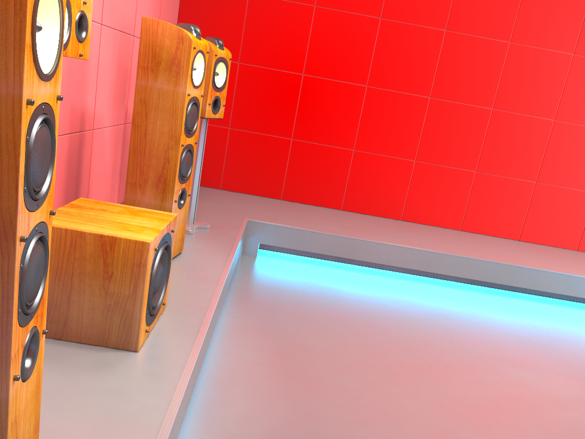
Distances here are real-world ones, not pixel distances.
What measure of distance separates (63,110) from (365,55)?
242cm

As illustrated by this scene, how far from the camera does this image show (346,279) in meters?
3.30

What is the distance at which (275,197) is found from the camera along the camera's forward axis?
162 inches

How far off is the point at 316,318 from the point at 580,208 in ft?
9.05

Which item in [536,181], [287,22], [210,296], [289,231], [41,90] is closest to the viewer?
[41,90]

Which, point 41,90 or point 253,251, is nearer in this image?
point 41,90

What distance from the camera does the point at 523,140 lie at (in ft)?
13.1

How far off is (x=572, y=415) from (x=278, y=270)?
1.76 metres

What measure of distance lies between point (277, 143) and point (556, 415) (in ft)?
8.76

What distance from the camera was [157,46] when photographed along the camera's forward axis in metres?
2.10

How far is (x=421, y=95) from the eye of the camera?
12.9ft

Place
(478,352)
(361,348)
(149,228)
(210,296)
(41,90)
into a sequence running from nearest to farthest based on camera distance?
1. (41,90)
2. (149,228)
3. (210,296)
4. (361,348)
5. (478,352)

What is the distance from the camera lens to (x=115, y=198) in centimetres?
305

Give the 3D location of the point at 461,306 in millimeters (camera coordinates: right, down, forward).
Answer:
(1066, 545, 3189)

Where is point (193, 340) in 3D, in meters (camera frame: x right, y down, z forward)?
(-0.33, 0.40, 1.69)

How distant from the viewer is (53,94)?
0.88m

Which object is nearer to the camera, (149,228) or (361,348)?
(149,228)

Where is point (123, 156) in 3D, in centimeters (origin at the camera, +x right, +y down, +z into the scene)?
(-102, -38, 306)

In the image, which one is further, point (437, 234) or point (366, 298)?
point (437, 234)

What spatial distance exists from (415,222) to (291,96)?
4.71 feet

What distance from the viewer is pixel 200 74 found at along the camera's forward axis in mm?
2246

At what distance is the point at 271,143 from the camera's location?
13.2 feet

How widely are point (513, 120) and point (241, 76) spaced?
215 centimetres
